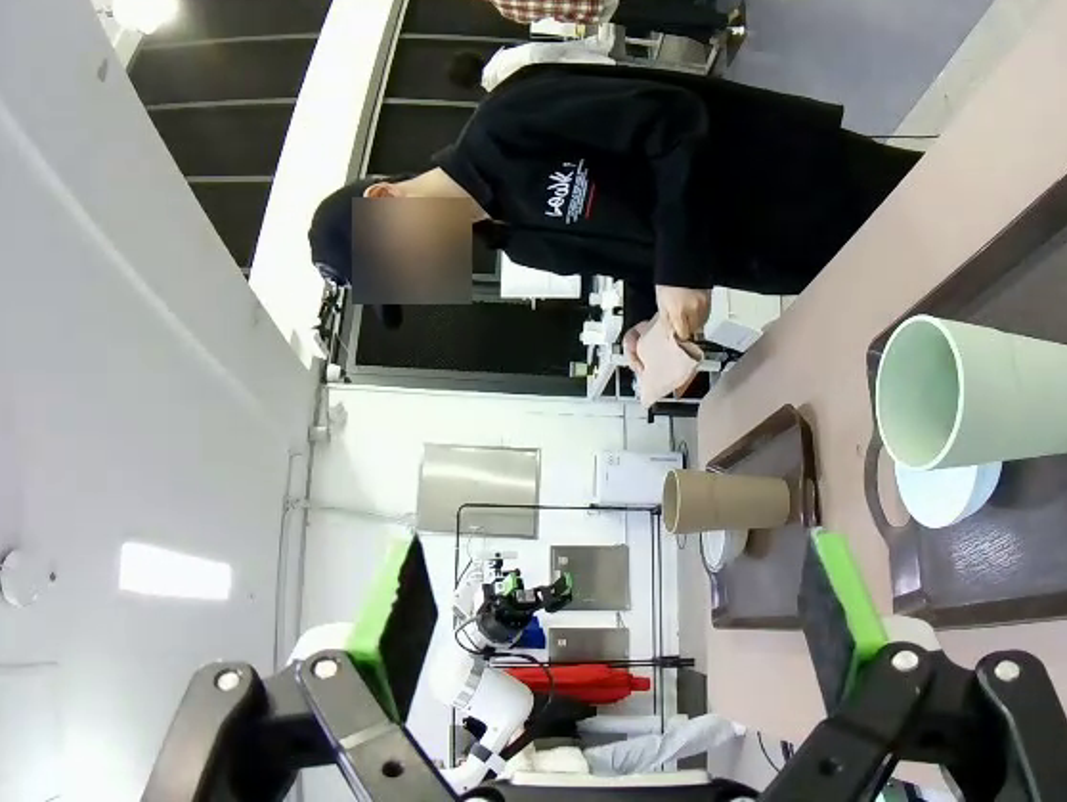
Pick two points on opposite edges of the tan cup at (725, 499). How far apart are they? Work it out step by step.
True size: about 6.9 cm
Edges: (725, 475), (725, 529)
Size in the image = 529 - 475 = 54 px
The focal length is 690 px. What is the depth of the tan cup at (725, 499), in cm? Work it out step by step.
Depth = focal length * true size / size in the image = 690 * 6.9 / 54 = 88.2 cm
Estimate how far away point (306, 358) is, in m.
3.836
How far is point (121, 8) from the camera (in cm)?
302.0
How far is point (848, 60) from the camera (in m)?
2.403
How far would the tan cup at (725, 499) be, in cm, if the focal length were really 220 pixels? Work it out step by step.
Depth = focal length * true size / size in the image = 220 * 6.9 / 54 = 28.1 cm
